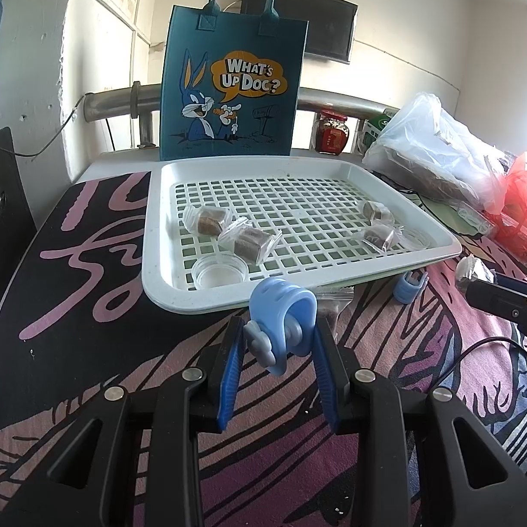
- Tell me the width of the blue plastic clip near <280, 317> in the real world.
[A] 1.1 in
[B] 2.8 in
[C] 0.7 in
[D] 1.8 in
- A
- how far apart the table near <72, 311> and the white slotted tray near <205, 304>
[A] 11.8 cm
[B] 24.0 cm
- A
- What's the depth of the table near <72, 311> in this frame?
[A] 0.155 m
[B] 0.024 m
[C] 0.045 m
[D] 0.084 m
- A
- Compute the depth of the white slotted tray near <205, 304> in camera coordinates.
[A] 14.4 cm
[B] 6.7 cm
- A
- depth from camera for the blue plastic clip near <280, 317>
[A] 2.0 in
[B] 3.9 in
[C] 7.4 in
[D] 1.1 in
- B
